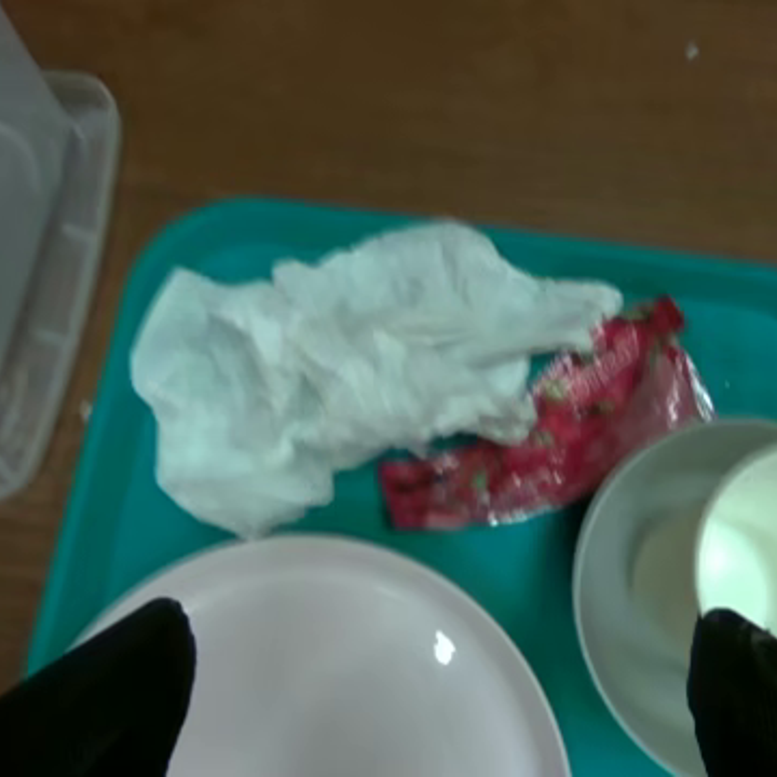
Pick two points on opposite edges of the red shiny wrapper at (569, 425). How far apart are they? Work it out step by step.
Real span ~ 12.1 cm
Edge pixels: (408, 528), (685, 352)
Span in pixels = sqrt((685 - 408)**2 + (528 - 352)**2) = 328 px
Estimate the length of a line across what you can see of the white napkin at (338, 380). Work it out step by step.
Real span ~ 16.7 cm
Edge pixels: (156, 414), (587, 335)
Span in pixels = sqrt((587 - 156)**2 + (414 - 335)**2) = 438 px
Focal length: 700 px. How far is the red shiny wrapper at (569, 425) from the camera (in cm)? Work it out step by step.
Depth = focal length * real span / span in pixels = 700 * 12.1 / 328 = 25.8 cm
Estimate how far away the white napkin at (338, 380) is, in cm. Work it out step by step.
Depth = focal length * real span / span in pixels = 700 * 16.7 / 438 = 26.7 cm
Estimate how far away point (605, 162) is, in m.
0.323
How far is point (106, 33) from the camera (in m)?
0.331
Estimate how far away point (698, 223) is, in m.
0.317
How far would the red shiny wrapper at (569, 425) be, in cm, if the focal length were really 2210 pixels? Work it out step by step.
Depth = focal length * real span / span in pixels = 2210 * 12.1 / 328 = 81.5 cm
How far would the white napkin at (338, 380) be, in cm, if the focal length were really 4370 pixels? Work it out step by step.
Depth = focal length * real span / span in pixels = 4370 * 16.7 / 438 = 166.6 cm
